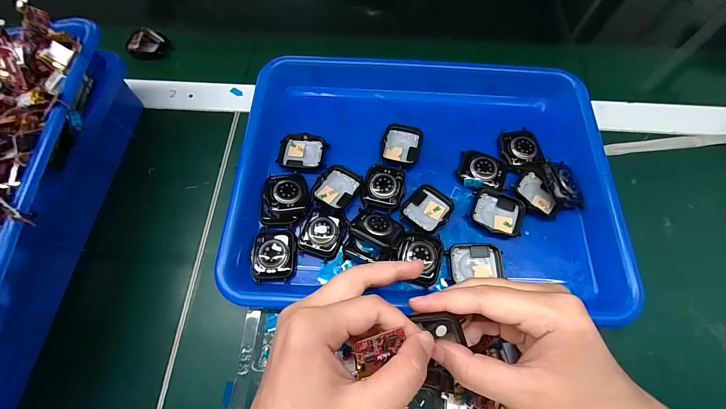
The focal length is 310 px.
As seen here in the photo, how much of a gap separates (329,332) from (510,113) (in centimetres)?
29.6

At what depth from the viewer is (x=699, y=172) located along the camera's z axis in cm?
30.8

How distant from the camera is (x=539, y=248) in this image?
0.270 m

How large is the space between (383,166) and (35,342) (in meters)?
0.318

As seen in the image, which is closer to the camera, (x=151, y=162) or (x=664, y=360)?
(x=664, y=360)

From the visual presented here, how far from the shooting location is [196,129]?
1.604 ft

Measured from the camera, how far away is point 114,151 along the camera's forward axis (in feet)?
0.980

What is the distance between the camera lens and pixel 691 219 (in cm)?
29.7

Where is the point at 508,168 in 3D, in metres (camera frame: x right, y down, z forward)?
(0.138, -0.035, 0.292)

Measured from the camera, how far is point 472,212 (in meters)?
0.275

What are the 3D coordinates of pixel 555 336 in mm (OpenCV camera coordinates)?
(99, 68, 159)

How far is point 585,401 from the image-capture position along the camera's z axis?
15.5cm

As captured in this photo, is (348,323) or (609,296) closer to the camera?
(348,323)

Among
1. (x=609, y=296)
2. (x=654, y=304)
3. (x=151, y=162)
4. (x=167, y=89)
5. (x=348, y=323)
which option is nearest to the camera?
(x=348, y=323)

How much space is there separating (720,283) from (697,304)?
3.1 cm

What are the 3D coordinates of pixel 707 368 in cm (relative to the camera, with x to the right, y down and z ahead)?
(28.3, 13.4, 25.2)

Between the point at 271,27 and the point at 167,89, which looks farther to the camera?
the point at 271,27

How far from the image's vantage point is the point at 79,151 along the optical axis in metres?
0.253

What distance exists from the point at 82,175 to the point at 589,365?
0.384 m

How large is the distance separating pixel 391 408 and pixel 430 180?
0.198 m

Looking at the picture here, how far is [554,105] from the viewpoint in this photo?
1.050ft

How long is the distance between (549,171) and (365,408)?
0.814ft

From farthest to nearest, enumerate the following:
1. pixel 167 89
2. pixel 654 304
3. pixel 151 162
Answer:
pixel 151 162
pixel 167 89
pixel 654 304
